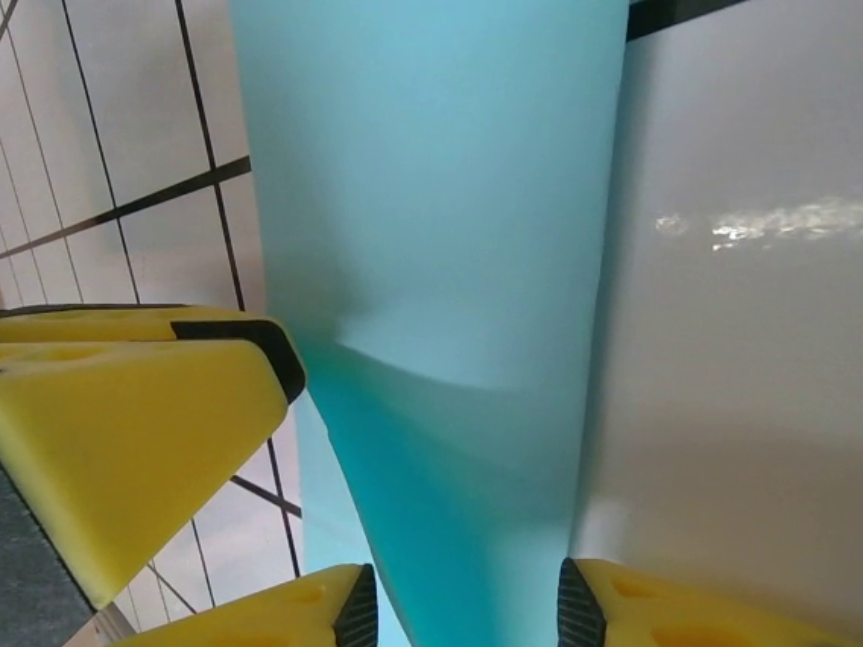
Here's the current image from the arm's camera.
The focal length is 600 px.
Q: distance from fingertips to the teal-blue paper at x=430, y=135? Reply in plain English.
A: Distance from the fingertips to the teal-blue paper at x=430, y=135: 7.5 cm.
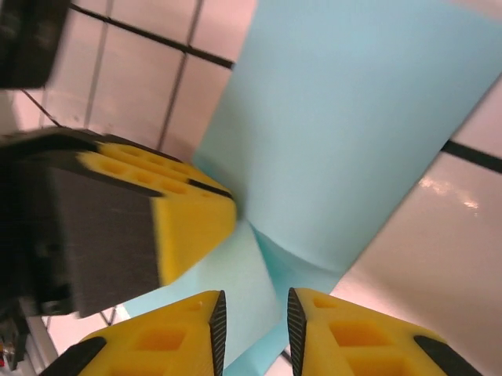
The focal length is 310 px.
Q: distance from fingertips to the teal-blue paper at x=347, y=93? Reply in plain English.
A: Distance from the fingertips to the teal-blue paper at x=347, y=93: 7.9 cm.
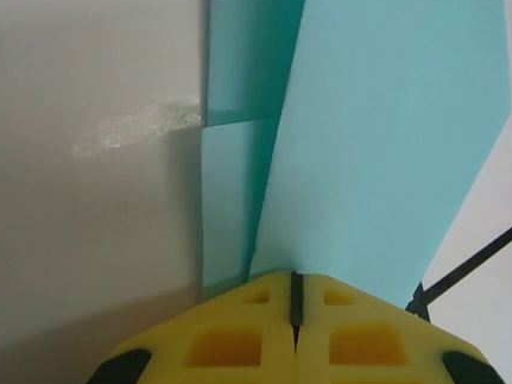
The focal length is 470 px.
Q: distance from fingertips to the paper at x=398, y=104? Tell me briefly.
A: Distance from the fingertips to the paper at x=398, y=104: 5.0 cm.
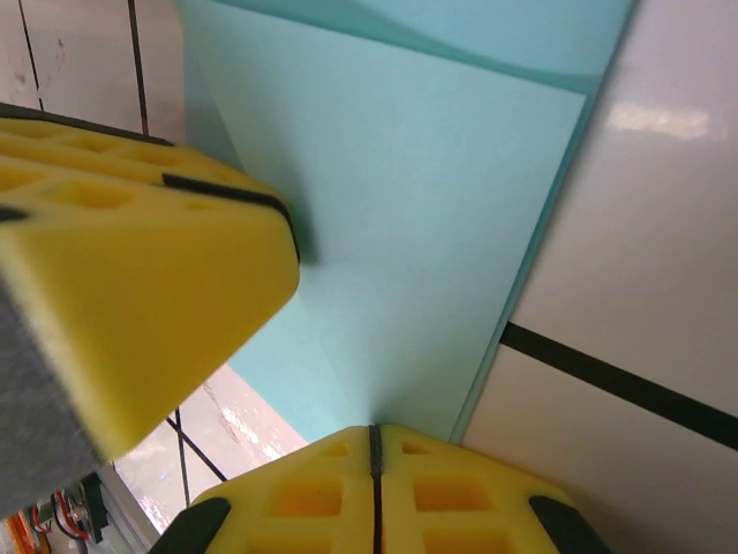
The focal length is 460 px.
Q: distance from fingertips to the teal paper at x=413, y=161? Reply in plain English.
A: Distance from the fingertips to the teal paper at x=413, y=161: 5.8 cm.
